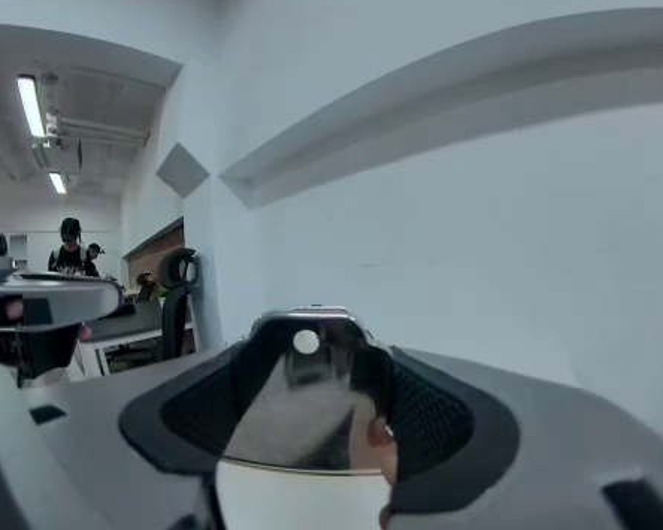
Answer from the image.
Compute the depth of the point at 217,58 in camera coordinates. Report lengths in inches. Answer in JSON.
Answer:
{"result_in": 33.4}
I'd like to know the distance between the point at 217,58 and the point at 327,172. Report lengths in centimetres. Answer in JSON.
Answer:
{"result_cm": 101.6}
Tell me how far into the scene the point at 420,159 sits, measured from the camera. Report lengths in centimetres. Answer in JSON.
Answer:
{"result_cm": 56.0}
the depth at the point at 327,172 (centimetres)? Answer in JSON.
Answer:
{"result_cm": 74.0}
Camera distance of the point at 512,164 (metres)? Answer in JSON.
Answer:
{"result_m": 0.431}
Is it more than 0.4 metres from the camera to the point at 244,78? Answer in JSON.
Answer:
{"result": true}
